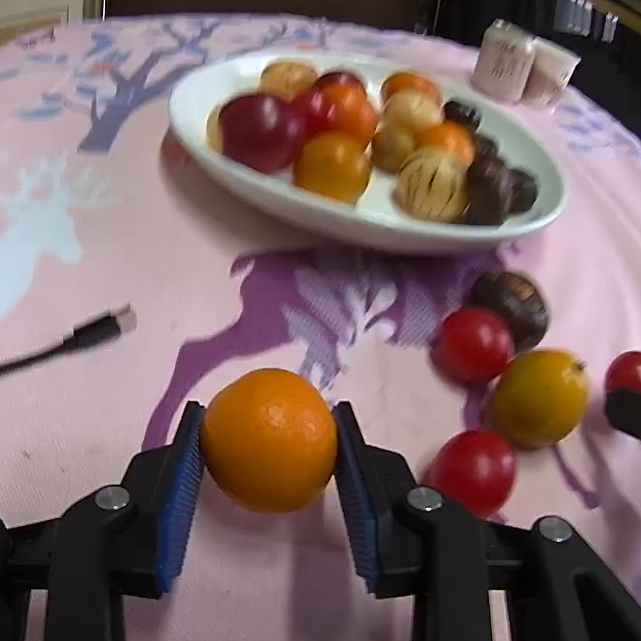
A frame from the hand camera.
1. Is it the orange located at column 266, row 428 or the red tomato located at column 474, row 467 that's closer to the camera? Return JSON.
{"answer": "orange"}
2. How much is the width of the orange located at column 266, row 428 (millimetres)? Return JSON.
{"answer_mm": 33}
